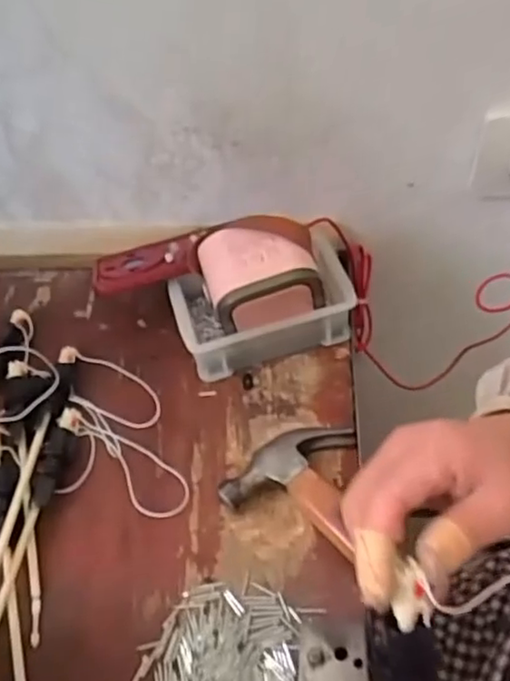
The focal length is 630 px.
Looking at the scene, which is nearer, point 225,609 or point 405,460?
point 405,460

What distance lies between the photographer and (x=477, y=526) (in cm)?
27.1

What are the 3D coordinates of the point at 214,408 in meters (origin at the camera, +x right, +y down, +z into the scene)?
(-0.034, 0.057, 0.539)

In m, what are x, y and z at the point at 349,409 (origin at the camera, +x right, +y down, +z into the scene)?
(0.080, 0.058, 0.529)

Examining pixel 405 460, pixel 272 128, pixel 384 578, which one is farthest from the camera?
pixel 272 128

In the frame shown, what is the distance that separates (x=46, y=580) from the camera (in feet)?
1.519

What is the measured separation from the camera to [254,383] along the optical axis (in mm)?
547

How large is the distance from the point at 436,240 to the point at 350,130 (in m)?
0.156

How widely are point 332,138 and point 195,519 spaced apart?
0.337 metres

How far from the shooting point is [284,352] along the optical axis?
1.827 feet

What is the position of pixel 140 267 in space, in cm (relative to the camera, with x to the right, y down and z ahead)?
(-10.1, -6.5, 56.1)

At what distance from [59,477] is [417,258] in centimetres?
39.7

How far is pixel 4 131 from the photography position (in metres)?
0.546

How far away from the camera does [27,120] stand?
21.35 inches

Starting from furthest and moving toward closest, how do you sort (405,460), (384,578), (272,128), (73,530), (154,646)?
(272,128)
(73,530)
(154,646)
(405,460)
(384,578)

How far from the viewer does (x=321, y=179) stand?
57.9 centimetres

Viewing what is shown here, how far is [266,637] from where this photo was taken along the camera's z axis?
16.84 inches

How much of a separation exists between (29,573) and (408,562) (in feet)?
1.020

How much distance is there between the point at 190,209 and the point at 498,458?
40.7 cm

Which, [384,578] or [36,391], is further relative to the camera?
[36,391]

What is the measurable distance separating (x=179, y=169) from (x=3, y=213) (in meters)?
0.190

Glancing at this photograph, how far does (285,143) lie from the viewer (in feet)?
1.792

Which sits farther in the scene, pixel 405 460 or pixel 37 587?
pixel 37 587
